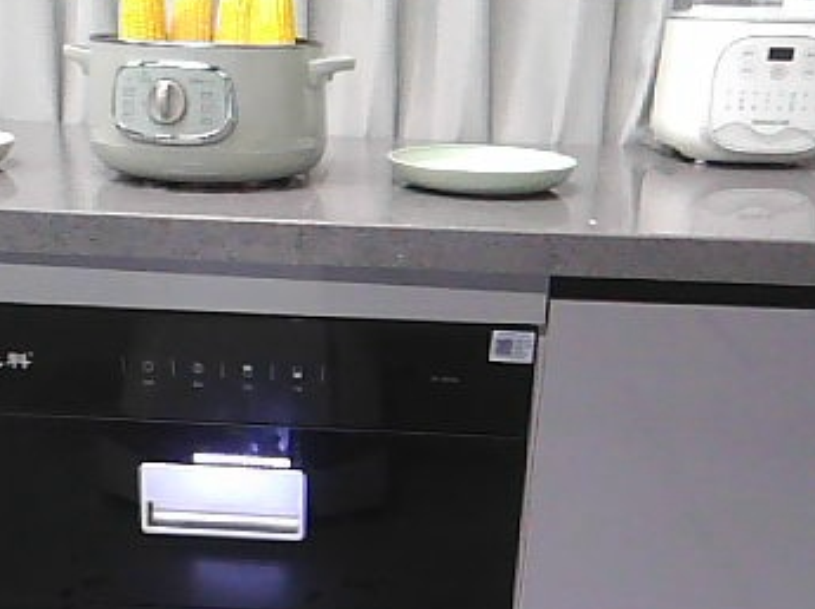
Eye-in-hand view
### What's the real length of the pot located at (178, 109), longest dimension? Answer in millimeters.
234 mm

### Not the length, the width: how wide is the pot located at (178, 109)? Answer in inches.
5.0 in

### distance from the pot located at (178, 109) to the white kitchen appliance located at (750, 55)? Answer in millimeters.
685 mm

